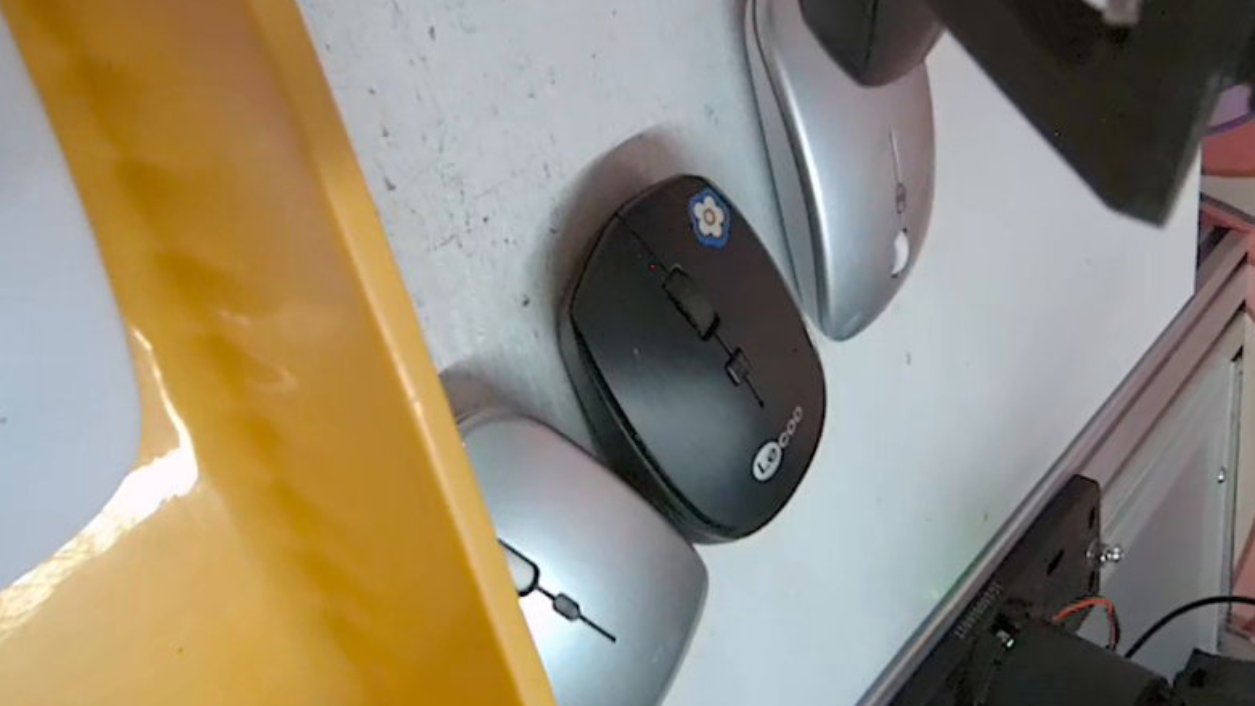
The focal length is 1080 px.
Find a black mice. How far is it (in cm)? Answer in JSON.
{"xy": [683, 336], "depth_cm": 24.4}
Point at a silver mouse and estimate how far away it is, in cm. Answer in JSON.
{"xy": [846, 135], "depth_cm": 27.5}
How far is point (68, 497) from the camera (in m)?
0.157
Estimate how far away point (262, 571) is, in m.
0.201
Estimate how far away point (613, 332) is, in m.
0.238
